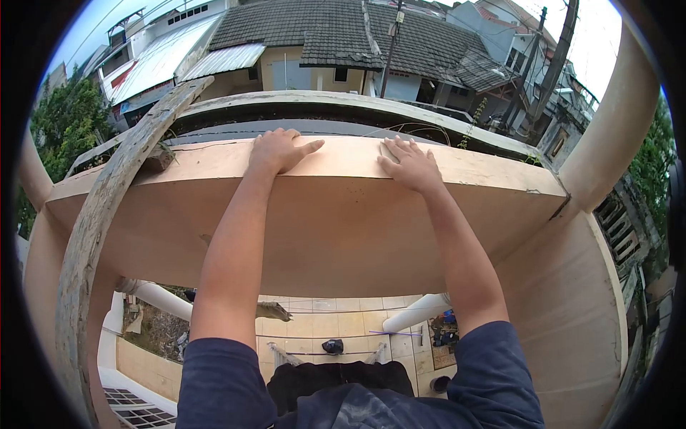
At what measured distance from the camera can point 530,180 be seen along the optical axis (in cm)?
50.4

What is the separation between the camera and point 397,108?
1.105m

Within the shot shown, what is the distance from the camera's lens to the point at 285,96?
1.109 m

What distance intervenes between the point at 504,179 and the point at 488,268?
32.5 cm

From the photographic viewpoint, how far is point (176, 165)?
38.9 cm

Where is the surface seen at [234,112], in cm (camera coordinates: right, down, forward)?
(-67.2, -59.6, 104.3)

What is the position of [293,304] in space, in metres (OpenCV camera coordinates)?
(-0.980, 1.539, 3.464)

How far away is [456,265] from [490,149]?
3.761ft

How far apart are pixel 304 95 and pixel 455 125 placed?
3.022 ft

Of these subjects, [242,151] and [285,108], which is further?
[285,108]

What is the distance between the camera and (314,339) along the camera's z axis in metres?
2.865

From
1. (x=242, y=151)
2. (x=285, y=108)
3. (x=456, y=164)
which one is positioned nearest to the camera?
(x=242, y=151)

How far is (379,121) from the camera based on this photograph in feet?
3.619

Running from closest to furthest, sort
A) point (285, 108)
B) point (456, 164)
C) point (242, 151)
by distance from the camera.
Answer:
point (242, 151) → point (456, 164) → point (285, 108)

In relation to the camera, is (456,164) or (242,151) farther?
(456,164)

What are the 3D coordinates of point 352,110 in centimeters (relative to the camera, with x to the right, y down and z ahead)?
(1.1, -56.2, 108.6)

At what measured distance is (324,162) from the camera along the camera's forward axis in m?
0.435

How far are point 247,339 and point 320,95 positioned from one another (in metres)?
1.261

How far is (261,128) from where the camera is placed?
1101 mm

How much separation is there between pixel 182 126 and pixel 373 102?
118.7 cm

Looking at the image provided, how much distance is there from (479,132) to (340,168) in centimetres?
115.3

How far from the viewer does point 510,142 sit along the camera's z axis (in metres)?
1.189
